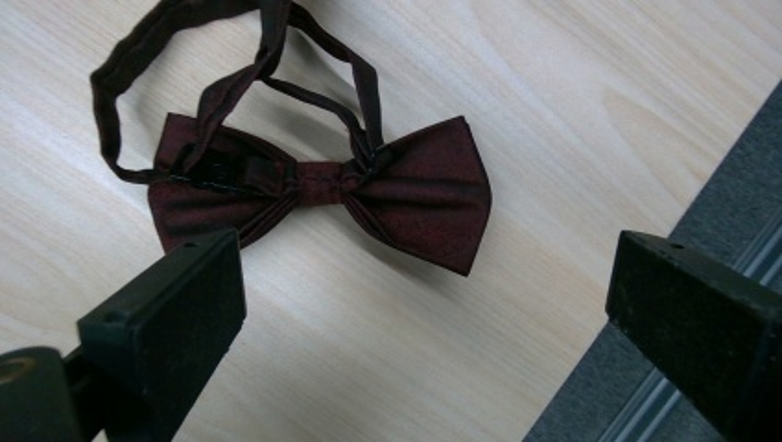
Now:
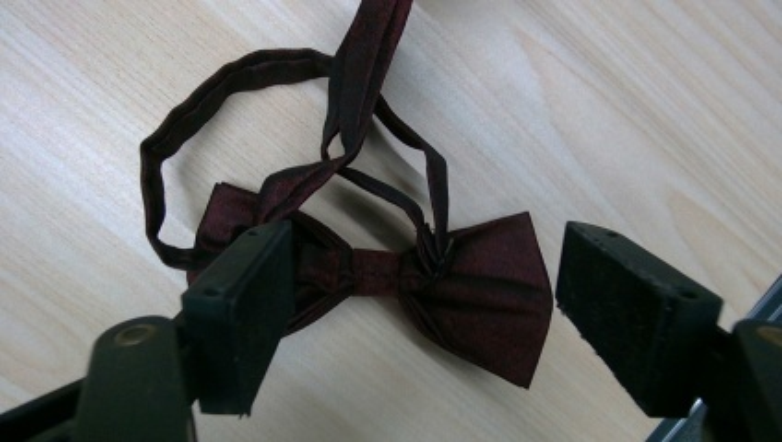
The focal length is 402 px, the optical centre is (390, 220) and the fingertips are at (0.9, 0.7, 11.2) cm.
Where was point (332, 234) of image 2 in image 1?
[278, 150]
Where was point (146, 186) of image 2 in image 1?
[99, 115]
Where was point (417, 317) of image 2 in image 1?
[362, 217]
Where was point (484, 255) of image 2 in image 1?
[424, 160]
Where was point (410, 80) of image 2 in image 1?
[342, 4]
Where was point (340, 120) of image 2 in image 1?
[265, 32]
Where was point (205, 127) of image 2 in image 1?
[155, 65]
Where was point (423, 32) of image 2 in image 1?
out of view
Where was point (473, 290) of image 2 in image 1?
[412, 188]
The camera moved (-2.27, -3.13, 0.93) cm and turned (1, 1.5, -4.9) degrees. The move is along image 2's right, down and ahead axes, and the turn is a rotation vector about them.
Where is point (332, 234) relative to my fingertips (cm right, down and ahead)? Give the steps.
Same point in image 1: (278, 150)
Lens distortion: small
With the camera's turn undone = (278, 150) rotated by (-1, -1.5, 4.9) degrees = (273, 147)
Shift in y = 147 − 234 = -87 px
Pixels from centre = 147 − 220 = -73 px
Depth = (focal length × move down − pixels from centre × move ahead) ÷ shift = (402 × (-3.13) − (-73) × 0.93) ÷ (-87) = (-1258.26 − (-67.89)) ÷ (-87) = -1190.37 ÷ (-87) = 13.7 cm
Right of the camera = (x − centre x) × depth ÷ focal length = (332 − 390) × 13.7 ÷ 402 = -2.0 cm
Down from the camera = (y − centre y) × depth ÷ focal length = (234 − 220) × 13.7 ÷ 402 = 0.5 cm
Offset = (right, down, depth) − fingertips = (-2.0, 0.5, 13.7) − (0.9, 0.7, 11.2) = (-2.9, -0.2, 2.5) cm
Is that point where the fingertips would close? no
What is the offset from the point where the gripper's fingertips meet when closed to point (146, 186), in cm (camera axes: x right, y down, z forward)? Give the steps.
Same point in image 1: (99, 115)
Lens distortion: small
With the camera's turn undone = (99, 115) rotated by (-1, -1.5, 4.9) degrees = (94, 95)
Shift in y = 95 − 186 = -91 px
Pixels from centre = 95 − 220 = -125 px
Depth = (focal length × move down − pixels from centre × move ahead) ÷ shift = (402 × (-3.13) − (-125) × 0.93) ÷ (-91) = (-1258.26 − (-116.25)) ÷ (-91) = -1142.01 ÷ (-91) = 12.5 cm
Right of the camera = (x − centre x) × depth ÷ focal length = (146 − 390) × 12.5 ÷ 402 = -7.6 cm
Down from the camera = (y − centre y) × depth ÷ focal length = (186 − 220) × 12.5 ÷ 402 = -1.1 cm
Offset = (right, down, depth) − fingertips = (-7.6, -1.1, 12.5) − (0.9, 0.7, 11.2) = (-8.5, -1.8, 1.3) cm
Is that point where the fingertips would close? no
